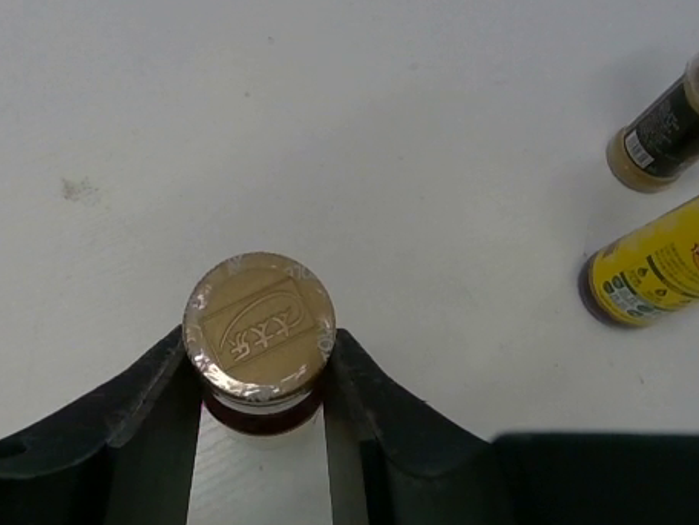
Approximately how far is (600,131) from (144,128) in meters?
0.255

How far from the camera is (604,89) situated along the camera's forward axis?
364 mm

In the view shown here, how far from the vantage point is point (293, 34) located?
348 mm

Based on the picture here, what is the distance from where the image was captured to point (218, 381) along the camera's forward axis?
95 mm

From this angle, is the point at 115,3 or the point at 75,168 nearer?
the point at 75,168

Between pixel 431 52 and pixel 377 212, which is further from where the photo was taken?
pixel 431 52

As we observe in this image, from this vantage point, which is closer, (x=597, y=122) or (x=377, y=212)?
(x=377, y=212)

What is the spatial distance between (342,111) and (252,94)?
5.1 centimetres

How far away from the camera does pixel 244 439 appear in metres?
0.274

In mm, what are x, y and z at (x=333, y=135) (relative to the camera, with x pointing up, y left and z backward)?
(69, 9, -331)

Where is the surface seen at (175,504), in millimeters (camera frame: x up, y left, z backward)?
(-45, 32, -108)

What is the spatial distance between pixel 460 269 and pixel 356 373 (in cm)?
21.4

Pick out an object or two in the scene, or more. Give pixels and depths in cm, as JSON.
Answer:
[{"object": "gold cap", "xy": [259, 326], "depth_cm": 9.8}]

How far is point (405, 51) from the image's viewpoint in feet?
1.163

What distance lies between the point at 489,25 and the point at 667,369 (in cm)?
21.6

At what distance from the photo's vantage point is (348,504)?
0.303 feet

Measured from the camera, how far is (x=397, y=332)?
0.986ft

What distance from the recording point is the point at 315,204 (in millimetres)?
316
